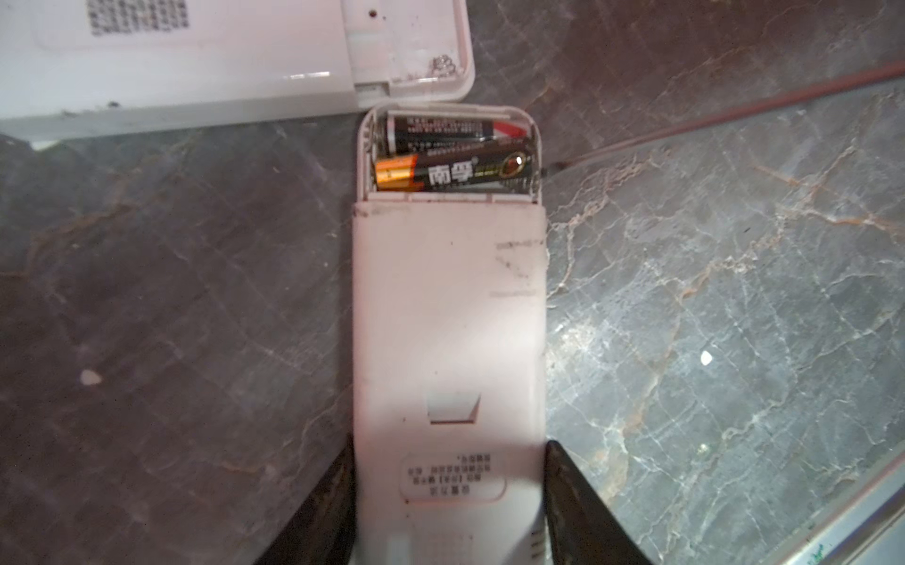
Q: Where along the depth axis is the battery located at x=501, y=159, counting from the camera? No need to be exact.
A: around 9 centimetres
Q: Please estimate the real-world length of the battery located at x=501, y=159, taking its longest visible dimension. No need to be exact.
A: around 4 centimetres
